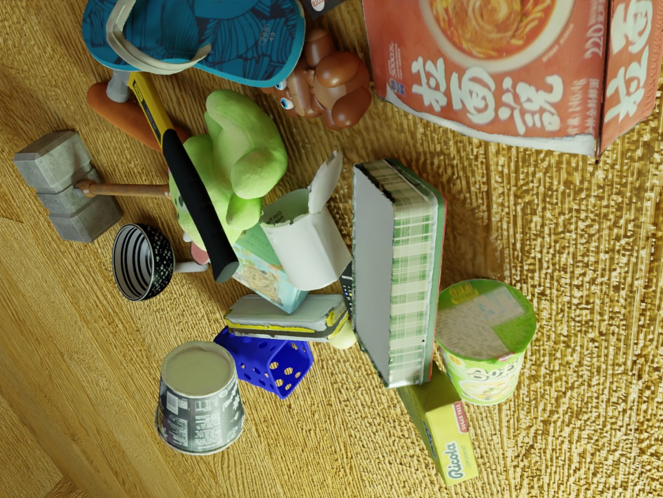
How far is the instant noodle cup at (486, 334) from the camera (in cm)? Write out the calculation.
Edges: (486, 279), (486, 405)
Real size parallel to the image plane ≈ 12.8 cm
Apparent size = 405 - 279 = 126 px
Focal length ≈ 630 px
Distance from the camera = focal length · real size / apparent size = 630 · 12.8 / 126 = 64.0 cm
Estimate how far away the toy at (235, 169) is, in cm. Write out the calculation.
Edges: (261, 108), (194, 243)
Real size parallel to the image plane ≈ 16.9 cm
Apparent size = √((261 - 194)² + (243 - 108)²) = 151 px
Distance from the camera = focal length · real size / apparent size = 630 · 16.9 / 151 = 70.5 cm
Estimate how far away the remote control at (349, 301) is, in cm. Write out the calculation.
Edges: (348, 263), (362, 350)
Real size parallel to the image plane ≈ 10.8 cm
Apparent size = √((362 - 348)² + (350 - 263)²) = 88 px
Distance from the camera = focal length · real size / apparent size = 630 · 10.8 / 88 = 77.3 cm
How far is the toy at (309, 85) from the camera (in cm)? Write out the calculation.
Edges: (298, 61), (362, 116)
Real size parallel to the image plane ≈ 7.8 cm
Apparent size = √((362 - 298)² + (116 - 61)²) = 84 px
Distance from the camera = focal length · real size / apparent size = 630 · 7.8 / 84 = 58.5 cm
